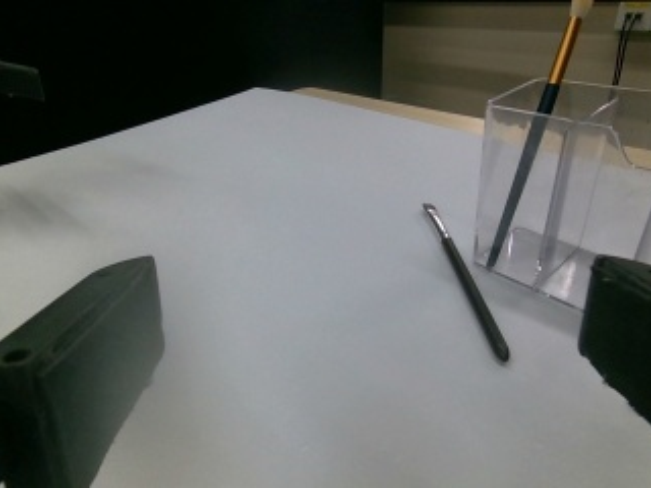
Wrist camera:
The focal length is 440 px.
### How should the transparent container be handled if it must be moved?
Gently, keeping it upright.

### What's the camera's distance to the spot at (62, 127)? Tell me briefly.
The spot at (62, 127) is at a depth of 798 millimeters.

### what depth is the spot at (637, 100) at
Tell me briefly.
The estimated depth of the spot at (637, 100) from the camera is 218 millimeters.

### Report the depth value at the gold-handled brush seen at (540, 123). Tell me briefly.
The range from the camera to the gold-handled brush seen at (540, 123) is 204 millimeters.

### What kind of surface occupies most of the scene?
Most of the scene is occupied by a plain, pale, flat tabletop or covering.

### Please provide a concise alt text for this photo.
Two slender brushes, one lying flat and one standing in a clear organizer, are seen between dark gripper fingers.

